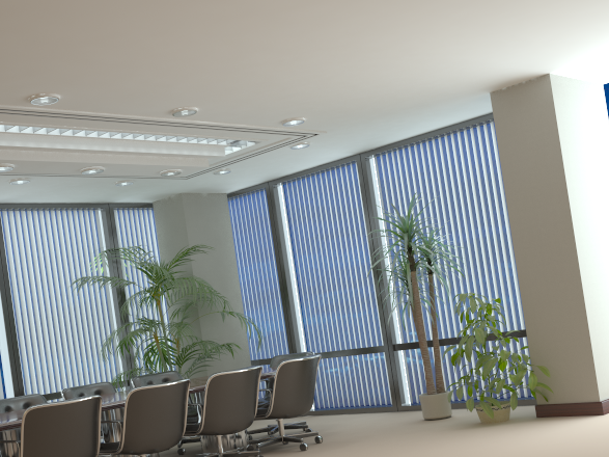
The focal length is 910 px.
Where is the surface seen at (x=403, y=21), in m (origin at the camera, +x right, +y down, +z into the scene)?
(0.65, -1.36, 6.22)

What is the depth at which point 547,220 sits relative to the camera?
8370mm

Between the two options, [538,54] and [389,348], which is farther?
[389,348]

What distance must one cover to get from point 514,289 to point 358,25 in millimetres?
4464

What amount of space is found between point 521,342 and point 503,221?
1278mm

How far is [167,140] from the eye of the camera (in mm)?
8663

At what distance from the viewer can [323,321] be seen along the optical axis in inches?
452

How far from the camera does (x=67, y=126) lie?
24.7 feet

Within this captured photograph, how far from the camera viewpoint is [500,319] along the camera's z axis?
9766mm

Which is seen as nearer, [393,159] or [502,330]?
[502,330]

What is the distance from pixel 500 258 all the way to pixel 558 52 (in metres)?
2.76

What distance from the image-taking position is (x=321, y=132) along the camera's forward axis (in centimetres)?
929

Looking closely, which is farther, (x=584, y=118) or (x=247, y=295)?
(x=247, y=295)

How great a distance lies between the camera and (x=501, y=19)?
653 cm

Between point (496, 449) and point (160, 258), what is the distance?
6.37 meters

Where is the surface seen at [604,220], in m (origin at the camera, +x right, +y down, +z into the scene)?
(2.78, -0.06, 8.70)

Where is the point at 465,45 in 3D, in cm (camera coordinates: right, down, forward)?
(119, -135, 703)

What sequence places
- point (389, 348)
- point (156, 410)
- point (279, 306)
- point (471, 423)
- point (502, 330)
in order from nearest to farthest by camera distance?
1. point (156, 410)
2. point (471, 423)
3. point (502, 330)
4. point (389, 348)
5. point (279, 306)

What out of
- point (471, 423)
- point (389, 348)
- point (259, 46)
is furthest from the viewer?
point (389, 348)

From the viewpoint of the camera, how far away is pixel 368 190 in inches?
424

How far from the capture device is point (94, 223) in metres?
11.6

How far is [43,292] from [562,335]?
19.8ft

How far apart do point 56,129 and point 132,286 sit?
434 centimetres
